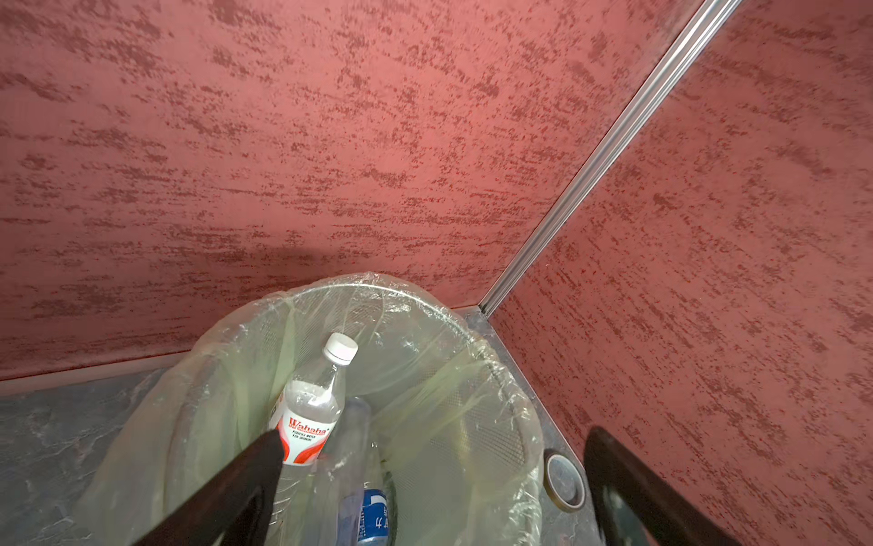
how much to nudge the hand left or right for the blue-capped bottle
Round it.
7 centimeters to the left
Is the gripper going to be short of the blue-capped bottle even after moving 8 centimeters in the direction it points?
yes
